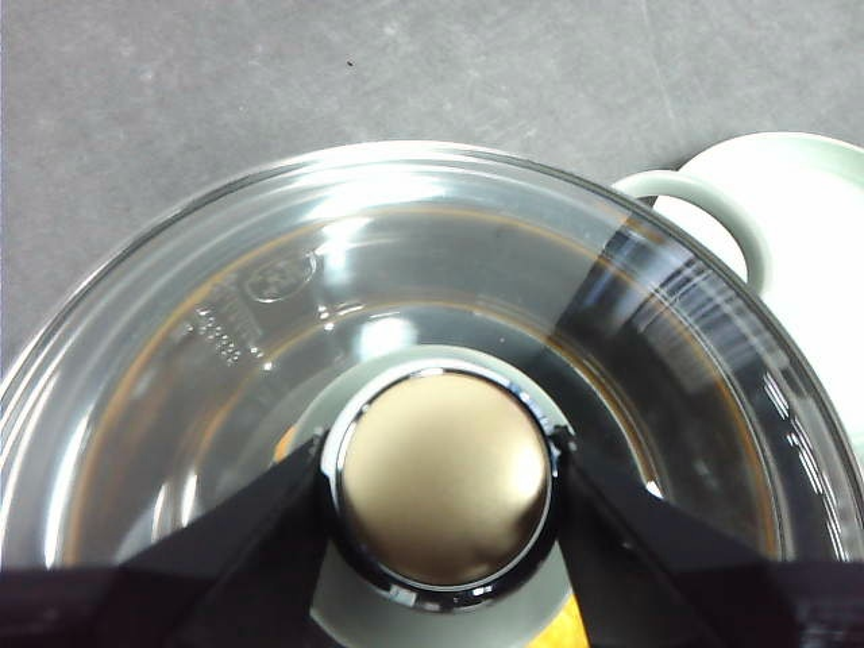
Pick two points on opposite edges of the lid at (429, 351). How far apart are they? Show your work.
Physical size ≈ 22.5 cm
Endpoints: (23, 356), (793, 348)
Size in the image = √((793 - 23)² + (356 - 348)²) = 770 px
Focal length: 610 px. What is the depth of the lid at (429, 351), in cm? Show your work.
Distance = focal length × physical size / size in the image = 610 × 22.5 / 770 = 17.8 cm
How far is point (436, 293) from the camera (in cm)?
21.1
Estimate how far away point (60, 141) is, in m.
0.368
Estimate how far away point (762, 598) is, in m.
0.062
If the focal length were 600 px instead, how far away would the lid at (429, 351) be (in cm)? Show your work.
Distance = focal length × physical size / size in the image = 600 × 22.5 / 770 = 17.5 cm
